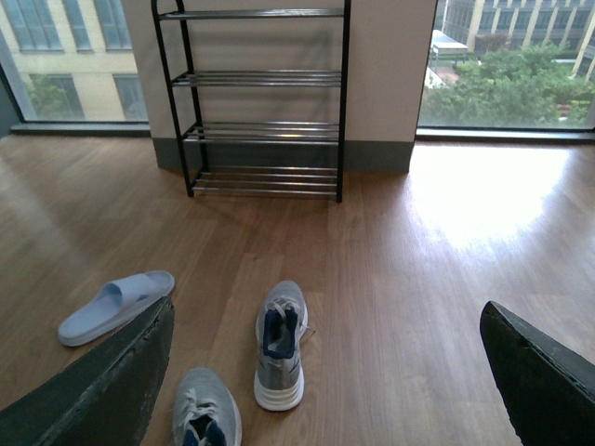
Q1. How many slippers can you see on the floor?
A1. There is one slipper on the floor.

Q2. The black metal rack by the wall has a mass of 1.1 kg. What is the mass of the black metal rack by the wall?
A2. 1.1 kg

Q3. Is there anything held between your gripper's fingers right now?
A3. No, the gripper is open and isn't holding anything.

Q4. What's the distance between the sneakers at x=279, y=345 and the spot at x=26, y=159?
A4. 58.6 in

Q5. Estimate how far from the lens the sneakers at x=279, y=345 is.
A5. 23.6 in

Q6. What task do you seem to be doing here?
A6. Tidying footwear onto a rack

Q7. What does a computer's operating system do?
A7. It manages the computer's hardware and lets other programs run on it.

